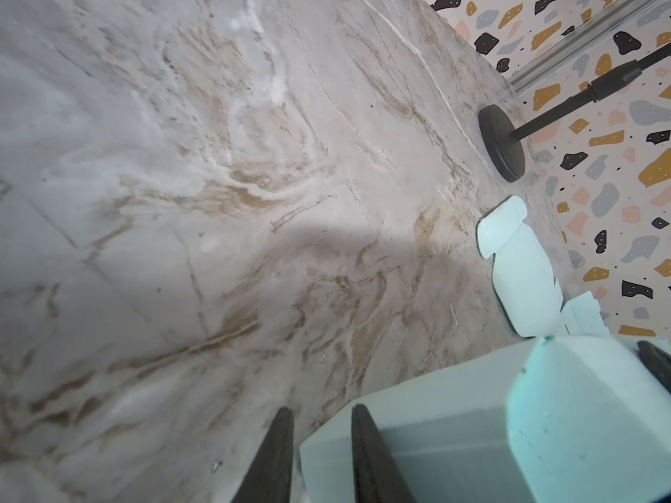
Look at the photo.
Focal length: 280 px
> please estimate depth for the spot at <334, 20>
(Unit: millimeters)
250 mm
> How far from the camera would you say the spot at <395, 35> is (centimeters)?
32.1 cm
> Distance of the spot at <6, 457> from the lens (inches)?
2.9 in
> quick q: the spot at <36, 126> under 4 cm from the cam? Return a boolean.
False
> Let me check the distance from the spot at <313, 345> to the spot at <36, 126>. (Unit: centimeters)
13.9 cm
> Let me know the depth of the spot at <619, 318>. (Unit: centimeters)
58.4 cm
